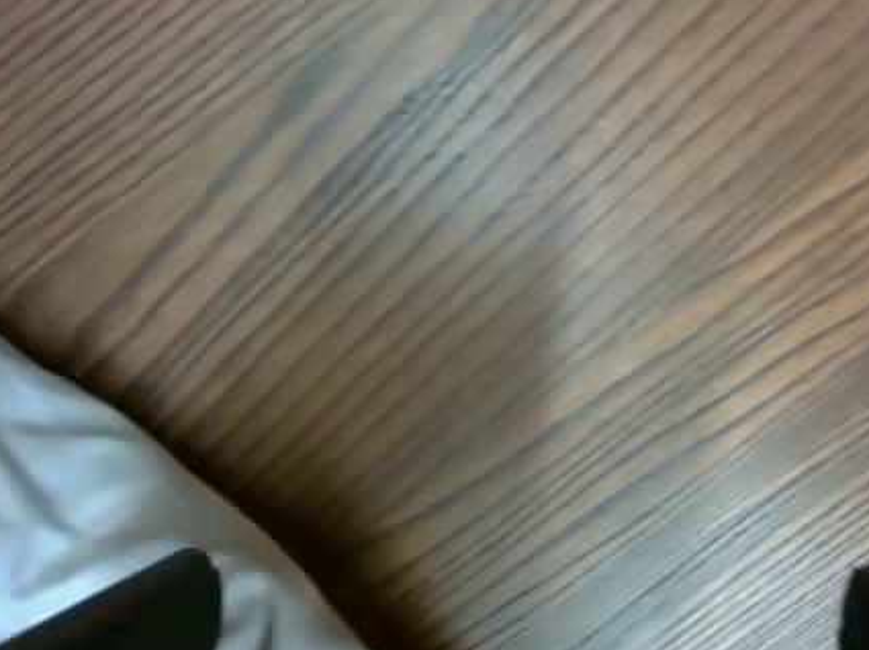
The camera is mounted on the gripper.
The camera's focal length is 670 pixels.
how far is the cloth located at 39,501 in front of gripper along the direction its pointing
[inches]

~2.1 inches

Compute the lateral displacement of the cloth located at 39,501 from the center of the fingertips. [inches]

4.6 inches left

